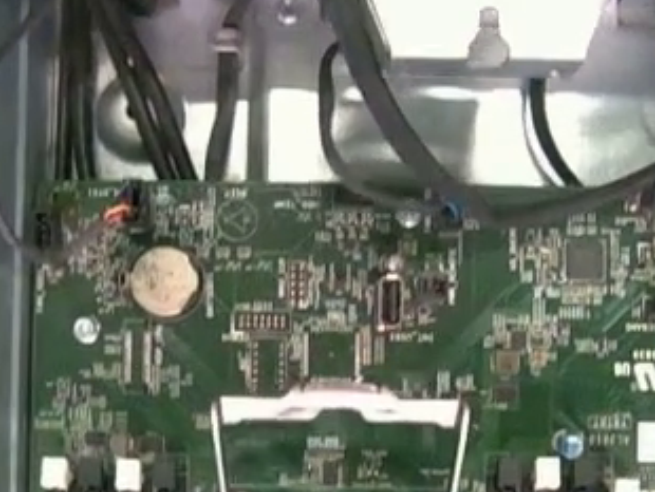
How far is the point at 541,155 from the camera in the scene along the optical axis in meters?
0.265

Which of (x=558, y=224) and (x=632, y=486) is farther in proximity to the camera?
(x=558, y=224)

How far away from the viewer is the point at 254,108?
0.269 m

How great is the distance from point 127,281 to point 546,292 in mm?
123

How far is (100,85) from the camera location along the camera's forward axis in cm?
27.2

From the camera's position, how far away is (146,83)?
263 mm

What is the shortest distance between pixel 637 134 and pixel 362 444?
0.425ft

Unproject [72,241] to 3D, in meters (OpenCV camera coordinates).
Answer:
(-0.070, -0.001, 0.231)

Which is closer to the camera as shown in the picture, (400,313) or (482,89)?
(400,313)

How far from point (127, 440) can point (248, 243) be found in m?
0.068

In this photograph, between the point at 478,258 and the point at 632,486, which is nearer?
the point at 632,486

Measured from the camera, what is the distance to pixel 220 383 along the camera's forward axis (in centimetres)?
24.5

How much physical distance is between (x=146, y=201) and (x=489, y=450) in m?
0.125

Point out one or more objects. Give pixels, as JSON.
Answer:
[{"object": "raised load plate", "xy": [339, 408]}]

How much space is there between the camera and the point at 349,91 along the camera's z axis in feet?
0.881

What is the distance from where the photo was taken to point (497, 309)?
0.810 feet

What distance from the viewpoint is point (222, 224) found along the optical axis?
0.822 feet

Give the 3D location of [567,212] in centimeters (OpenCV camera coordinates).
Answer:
(6.8, -0.9, 24.1)
